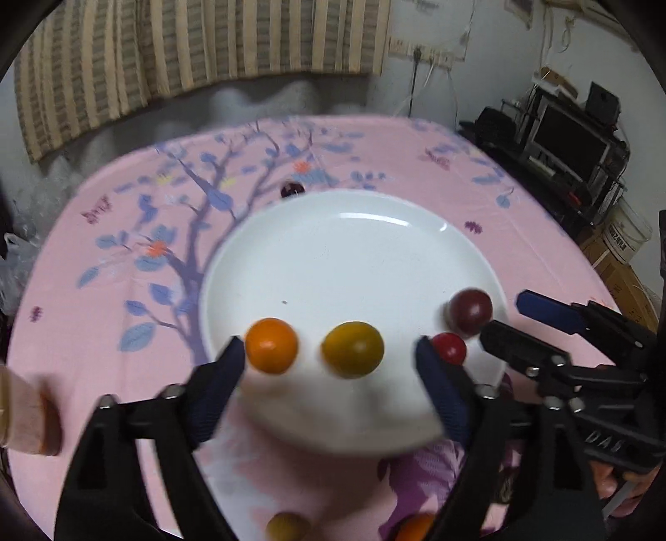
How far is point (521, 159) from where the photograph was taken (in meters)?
0.761

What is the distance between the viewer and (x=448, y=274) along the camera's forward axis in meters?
0.235

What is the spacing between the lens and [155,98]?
0.512m

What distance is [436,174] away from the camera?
1.255 feet

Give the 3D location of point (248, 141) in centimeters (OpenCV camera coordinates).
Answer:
(-14.6, -23.8, 40.0)

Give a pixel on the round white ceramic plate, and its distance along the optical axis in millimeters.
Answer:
(354,258), 248 millimeters

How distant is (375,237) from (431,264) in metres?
0.065

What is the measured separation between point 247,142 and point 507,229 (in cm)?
44.5

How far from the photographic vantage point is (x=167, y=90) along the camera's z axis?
0.478 metres

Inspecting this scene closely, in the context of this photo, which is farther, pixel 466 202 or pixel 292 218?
pixel 466 202

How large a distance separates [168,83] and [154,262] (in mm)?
635

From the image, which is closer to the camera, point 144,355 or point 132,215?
point 144,355

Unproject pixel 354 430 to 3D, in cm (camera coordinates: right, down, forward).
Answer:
(1.7, 10.3, 14.6)

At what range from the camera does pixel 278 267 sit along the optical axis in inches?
9.04

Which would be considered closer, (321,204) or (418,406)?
(418,406)

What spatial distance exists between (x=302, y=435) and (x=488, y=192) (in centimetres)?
43.4

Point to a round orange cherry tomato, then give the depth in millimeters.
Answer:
(272, 346), 149 millimeters

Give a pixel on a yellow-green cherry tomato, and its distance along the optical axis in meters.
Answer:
[353, 348], 0.154 meters

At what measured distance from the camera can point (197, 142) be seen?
1.329 feet

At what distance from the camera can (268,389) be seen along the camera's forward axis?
15.5 cm
